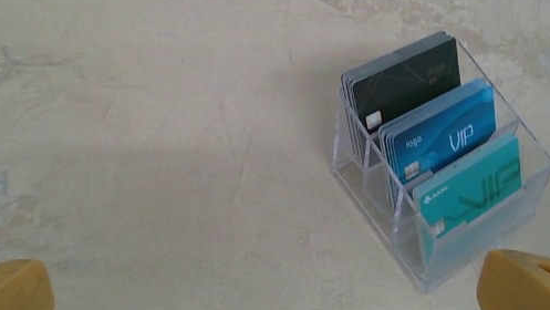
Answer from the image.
Determine whether the gripper lies to the right or left of the card holder seen at (429, 257) in image coordinates. Format: JSON
Answer: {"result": "left"}
Hey, how would you shift the card holder seen at (429, 257) so it ends up where the blue credit card seen at (468, 187) is? Use the camera's left/right, up/down and forward/back. Report lengths in mm. Positive means right and down and forward. Format: JSON
Answer: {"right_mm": 26, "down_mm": -39, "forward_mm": 8}
